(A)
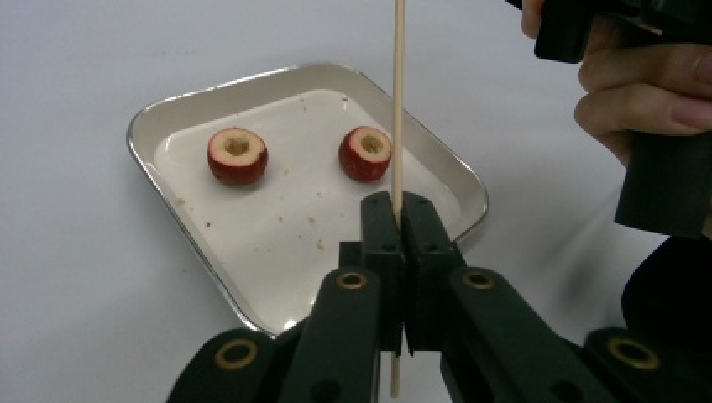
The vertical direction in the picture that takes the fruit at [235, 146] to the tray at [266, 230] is down.
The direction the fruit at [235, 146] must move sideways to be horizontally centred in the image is right.
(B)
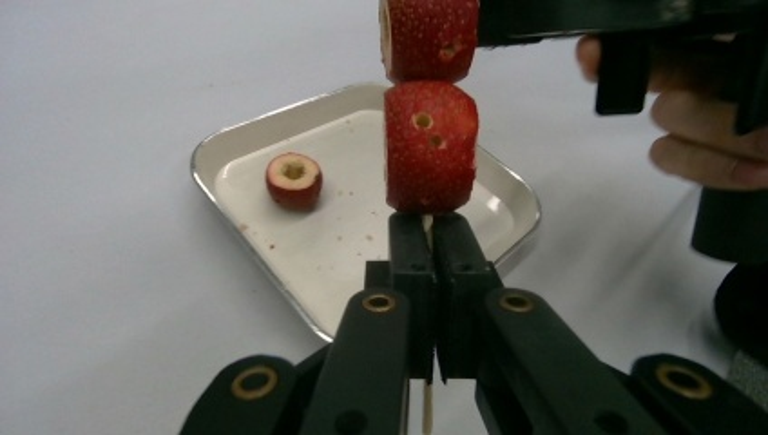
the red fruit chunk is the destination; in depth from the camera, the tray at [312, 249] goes closer
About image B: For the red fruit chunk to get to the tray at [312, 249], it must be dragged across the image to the left.
